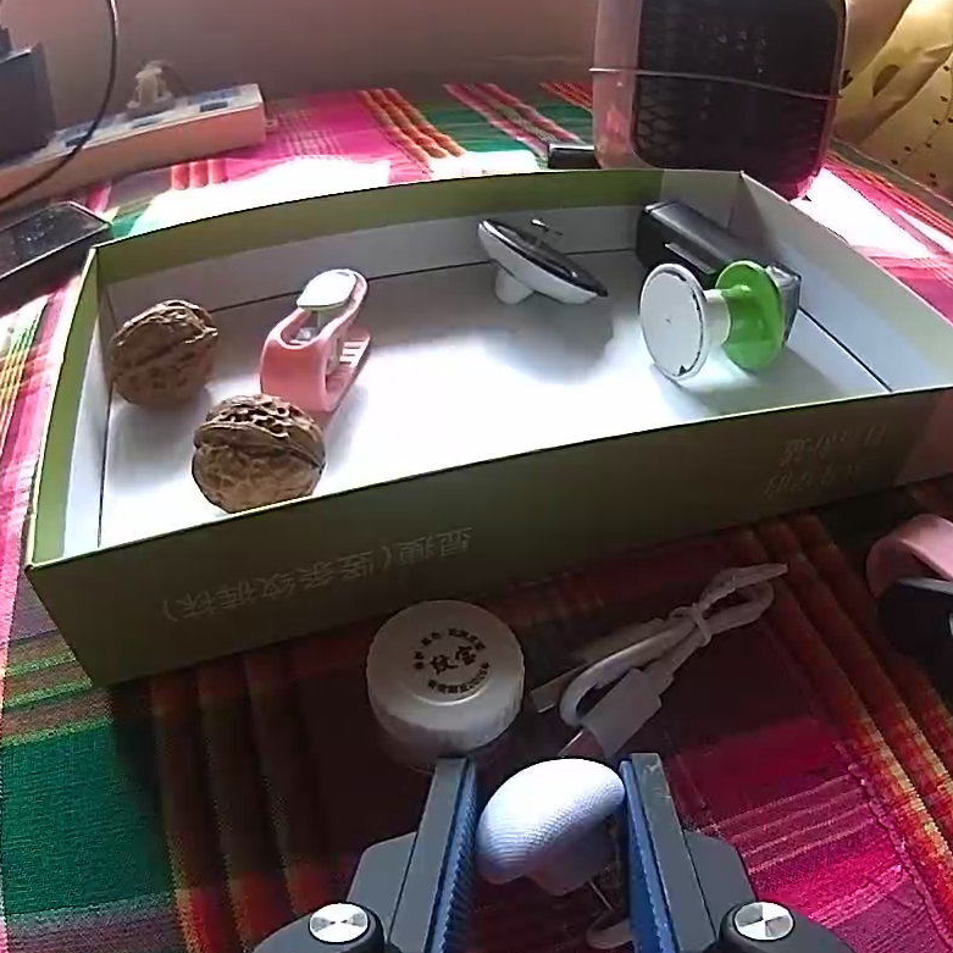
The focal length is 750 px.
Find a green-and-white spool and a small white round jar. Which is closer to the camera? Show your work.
Green-and-white spool: pixel (722, 322), depth ≈ 20.0 cm
Small white round jar: pixel (444, 676), depth ≈ 12.4 cm
Compare the depths: 12.4 < 20.0
Closer to the camera: small white round jar
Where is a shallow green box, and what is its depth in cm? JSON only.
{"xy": [424, 542], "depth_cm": 13.7}
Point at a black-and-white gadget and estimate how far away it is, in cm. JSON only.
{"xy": [539, 261], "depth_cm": 21.5}
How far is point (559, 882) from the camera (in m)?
0.112
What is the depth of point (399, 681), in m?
0.122
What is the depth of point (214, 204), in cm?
29.2
